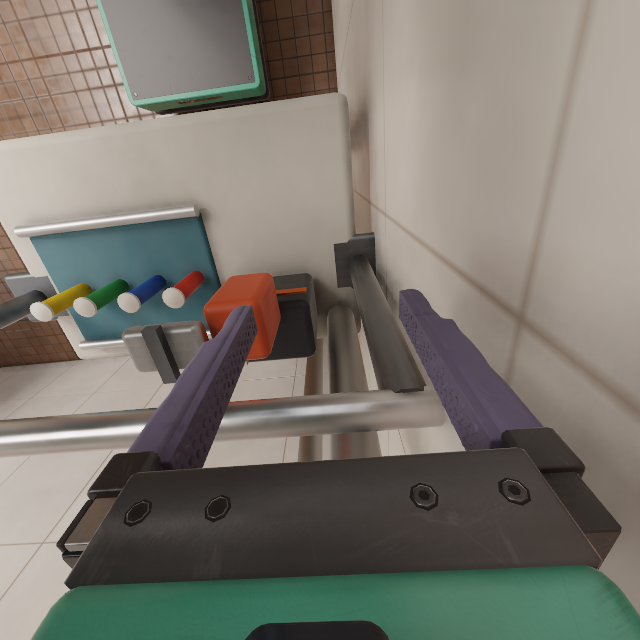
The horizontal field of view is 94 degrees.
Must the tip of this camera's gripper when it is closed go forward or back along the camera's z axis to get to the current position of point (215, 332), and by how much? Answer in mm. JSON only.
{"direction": "forward", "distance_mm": 138}

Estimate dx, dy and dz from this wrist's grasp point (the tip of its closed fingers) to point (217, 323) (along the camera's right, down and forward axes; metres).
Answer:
(-0.107, 0.009, 0.133)

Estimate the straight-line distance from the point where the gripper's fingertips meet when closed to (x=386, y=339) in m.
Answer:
0.111

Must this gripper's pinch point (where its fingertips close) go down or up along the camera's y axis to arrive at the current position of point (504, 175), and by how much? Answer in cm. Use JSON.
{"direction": "up", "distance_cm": 5.4}

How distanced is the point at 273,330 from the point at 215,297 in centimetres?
7.5

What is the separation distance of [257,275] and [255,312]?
0.267ft

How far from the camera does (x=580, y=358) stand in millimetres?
92

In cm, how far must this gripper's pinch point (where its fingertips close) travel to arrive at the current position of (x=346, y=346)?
26.8

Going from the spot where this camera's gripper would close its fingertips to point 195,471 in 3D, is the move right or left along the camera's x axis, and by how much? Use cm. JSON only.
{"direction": "left", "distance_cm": 2.9}

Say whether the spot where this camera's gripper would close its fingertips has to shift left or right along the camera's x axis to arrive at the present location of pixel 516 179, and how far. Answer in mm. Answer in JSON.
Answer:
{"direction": "right", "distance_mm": 72}

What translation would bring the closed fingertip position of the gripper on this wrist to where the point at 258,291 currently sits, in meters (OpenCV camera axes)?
(-0.069, -0.025, 0.148)

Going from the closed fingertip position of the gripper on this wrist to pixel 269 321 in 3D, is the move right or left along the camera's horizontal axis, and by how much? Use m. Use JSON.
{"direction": "left", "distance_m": 0.059}

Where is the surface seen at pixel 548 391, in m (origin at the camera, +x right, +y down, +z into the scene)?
(0.083, 0.026, 0.108)

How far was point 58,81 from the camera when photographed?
1.054 meters

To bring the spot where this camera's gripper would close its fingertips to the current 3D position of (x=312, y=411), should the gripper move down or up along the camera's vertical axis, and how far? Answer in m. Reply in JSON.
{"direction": "down", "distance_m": 0.067}

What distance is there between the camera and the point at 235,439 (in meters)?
0.210

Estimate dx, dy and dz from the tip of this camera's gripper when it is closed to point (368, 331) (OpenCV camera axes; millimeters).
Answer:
(45, 16, 127)

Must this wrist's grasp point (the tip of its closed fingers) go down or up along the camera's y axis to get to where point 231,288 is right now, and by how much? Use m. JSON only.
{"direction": "up", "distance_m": 0.030}

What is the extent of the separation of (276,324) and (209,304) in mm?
91

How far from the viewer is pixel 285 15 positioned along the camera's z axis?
38.11 inches
